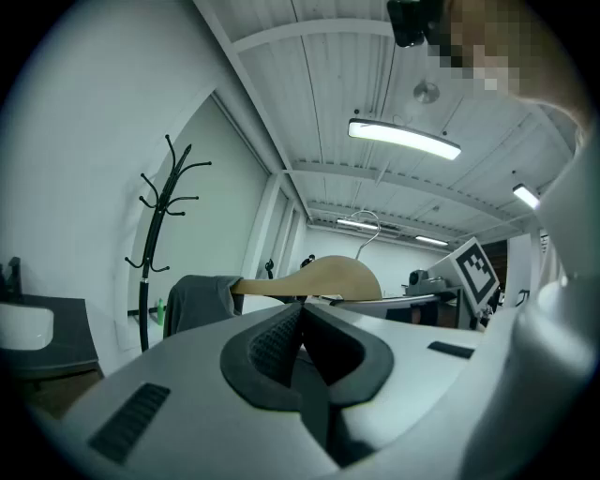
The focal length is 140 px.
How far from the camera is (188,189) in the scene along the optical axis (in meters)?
1.036

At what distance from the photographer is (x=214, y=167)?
1.230m

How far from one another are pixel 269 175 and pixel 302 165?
58.4 centimetres

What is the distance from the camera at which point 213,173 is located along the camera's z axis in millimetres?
1245

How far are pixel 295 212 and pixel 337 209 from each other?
1.096 metres

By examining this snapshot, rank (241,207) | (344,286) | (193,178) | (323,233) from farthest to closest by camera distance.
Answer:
(323,233) > (241,207) > (193,178) > (344,286)

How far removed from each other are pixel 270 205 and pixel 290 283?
2.220 metres

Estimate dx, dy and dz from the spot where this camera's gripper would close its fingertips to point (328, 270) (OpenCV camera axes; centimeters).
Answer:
(2.2, -1.9, 3.7)

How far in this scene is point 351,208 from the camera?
356.0 centimetres

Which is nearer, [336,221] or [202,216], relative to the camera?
[202,216]

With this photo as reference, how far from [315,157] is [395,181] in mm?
1310

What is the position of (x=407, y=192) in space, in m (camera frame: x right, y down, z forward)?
(1.999, -0.853, 2.216)

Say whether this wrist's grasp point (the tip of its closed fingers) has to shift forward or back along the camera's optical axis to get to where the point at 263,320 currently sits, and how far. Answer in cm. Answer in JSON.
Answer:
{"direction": "back", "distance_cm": 3.5}

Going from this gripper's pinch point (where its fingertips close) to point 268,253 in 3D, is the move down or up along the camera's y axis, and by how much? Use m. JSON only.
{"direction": "down", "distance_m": 0.269}

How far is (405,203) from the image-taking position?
259.7 cm

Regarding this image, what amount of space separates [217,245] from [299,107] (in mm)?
1860

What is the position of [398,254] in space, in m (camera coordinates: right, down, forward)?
(2.992, 0.501, 3.789)

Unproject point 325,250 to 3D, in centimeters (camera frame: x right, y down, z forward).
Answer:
(73.7, 37.1, 406.9)

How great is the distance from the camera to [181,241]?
3.523ft

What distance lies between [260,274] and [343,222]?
8.226 feet

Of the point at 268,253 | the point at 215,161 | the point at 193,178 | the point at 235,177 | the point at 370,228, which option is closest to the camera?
the point at 193,178

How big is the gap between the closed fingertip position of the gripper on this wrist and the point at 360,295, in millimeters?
58

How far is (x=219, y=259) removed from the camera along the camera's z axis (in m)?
1.615

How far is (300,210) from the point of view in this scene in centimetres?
368.0

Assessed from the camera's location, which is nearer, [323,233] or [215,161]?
[215,161]

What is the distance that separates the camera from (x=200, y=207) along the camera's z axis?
1.205m
